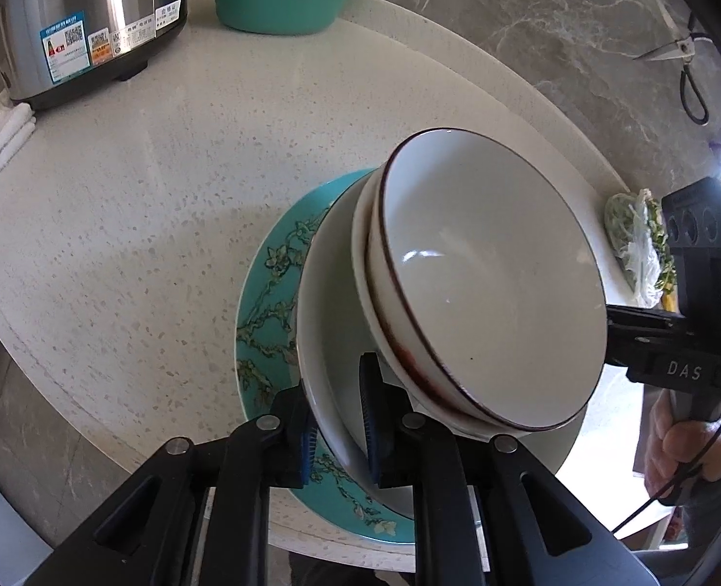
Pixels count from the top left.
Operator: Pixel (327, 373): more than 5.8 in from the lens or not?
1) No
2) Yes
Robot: 1)
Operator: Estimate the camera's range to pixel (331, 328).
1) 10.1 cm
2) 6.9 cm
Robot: 1)
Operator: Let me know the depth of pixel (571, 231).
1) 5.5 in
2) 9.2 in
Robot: 1)
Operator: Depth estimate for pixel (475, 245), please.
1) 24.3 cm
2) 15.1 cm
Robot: 2)
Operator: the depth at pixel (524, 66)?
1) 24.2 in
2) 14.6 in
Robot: 2)
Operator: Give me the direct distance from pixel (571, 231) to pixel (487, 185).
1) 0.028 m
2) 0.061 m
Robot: 2)
